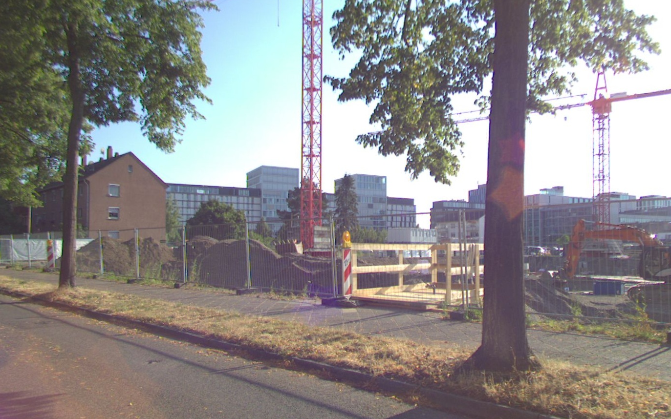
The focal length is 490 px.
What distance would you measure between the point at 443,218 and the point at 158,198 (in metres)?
61.3

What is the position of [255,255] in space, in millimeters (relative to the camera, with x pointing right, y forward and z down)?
(-4948, 30820, 2829)

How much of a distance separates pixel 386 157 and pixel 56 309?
951cm

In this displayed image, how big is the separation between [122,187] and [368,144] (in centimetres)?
6029

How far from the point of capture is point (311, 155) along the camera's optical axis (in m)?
66.8

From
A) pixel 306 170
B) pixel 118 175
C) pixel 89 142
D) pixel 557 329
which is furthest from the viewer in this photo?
pixel 306 170

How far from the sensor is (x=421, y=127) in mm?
7416

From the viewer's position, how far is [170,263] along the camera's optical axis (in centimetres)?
4142

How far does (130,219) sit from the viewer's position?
204ft

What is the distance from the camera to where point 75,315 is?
11.4 metres

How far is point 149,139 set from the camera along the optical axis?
1725 centimetres

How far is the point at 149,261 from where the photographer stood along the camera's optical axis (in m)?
40.8

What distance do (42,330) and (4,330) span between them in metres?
0.64

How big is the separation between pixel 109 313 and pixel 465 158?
8.22 metres

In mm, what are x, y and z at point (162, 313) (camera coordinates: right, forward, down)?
(-3617, 10380, 2131)

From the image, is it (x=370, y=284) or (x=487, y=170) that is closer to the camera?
(x=487, y=170)

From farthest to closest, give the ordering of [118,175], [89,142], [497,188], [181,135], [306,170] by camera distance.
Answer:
[306,170] → [118,175] → [89,142] → [181,135] → [497,188]

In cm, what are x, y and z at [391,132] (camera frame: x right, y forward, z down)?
(97, 844, -130)

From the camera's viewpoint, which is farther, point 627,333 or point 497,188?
point 627,333

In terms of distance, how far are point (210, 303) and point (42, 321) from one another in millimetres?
3556

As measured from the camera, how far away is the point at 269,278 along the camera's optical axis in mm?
28475

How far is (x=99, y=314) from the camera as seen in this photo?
10866 millimetres
